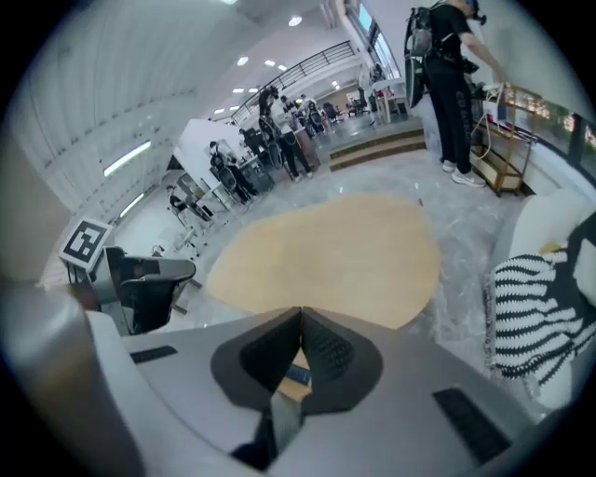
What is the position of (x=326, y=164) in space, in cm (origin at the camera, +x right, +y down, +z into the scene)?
(46.7, -135.6, 236.0)

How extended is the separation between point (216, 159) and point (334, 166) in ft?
7.304

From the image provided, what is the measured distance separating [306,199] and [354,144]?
124.6 cm

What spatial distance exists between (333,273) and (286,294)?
146 mm

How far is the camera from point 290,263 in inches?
18.20

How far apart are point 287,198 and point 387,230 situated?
188.6cm

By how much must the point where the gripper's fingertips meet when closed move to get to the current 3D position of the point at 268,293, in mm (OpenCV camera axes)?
(-93, 116, 312)

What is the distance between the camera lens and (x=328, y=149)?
227.4 centimetres

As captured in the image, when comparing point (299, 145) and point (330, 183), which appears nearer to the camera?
point (330, 183)

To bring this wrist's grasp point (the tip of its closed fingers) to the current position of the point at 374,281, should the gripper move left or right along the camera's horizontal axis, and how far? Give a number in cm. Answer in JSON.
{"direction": "right", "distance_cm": 17.2}

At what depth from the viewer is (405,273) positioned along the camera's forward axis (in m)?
0.259

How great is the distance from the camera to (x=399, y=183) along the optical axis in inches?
44.08

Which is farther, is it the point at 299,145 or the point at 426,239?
the point at 299,145

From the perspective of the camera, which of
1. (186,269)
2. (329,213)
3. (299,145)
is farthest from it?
(299,145)

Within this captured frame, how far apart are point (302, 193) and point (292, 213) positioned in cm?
139.0

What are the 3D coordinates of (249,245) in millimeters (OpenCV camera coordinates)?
(-264, 33, 695)

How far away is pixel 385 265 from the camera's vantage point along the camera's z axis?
297mm

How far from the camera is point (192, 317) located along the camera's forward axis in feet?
4.231

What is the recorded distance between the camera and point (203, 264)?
2137mm

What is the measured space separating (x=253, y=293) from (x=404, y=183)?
145.5 centimetres

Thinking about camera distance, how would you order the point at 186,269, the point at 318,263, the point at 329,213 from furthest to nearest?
the point at 329,213, the point at 318,263, the point at 186,269

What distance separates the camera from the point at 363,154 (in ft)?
5.669

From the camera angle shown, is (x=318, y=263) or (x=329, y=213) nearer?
(x=318, y=263)

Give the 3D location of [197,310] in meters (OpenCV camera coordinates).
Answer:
(-1.190, 0.831, 1.315)

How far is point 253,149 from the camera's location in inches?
124.39

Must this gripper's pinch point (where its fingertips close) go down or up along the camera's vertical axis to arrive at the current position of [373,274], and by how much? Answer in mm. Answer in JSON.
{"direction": "down", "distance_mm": 28}

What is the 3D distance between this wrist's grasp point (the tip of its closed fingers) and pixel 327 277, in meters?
0.267
